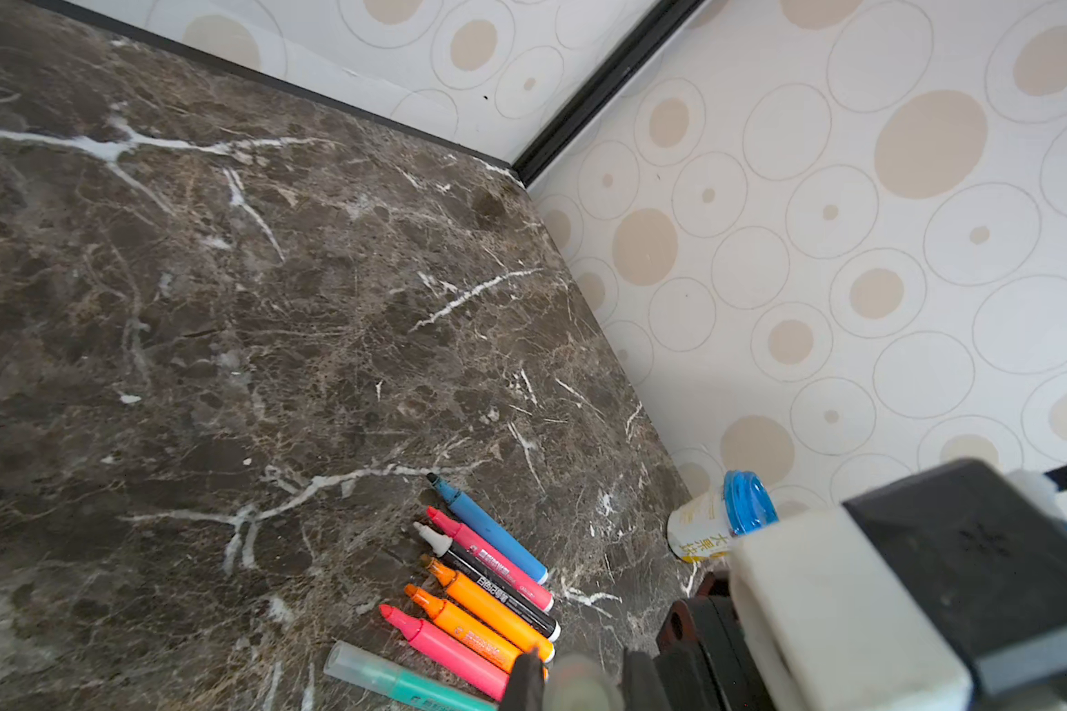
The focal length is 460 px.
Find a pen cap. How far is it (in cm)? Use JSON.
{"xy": [360, 667], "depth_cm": 24.2}
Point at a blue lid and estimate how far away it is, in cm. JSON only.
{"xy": [751, 512], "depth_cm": 51.5}
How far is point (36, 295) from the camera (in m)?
0.217
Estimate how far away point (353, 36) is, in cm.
43.8
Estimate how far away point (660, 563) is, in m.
0.533
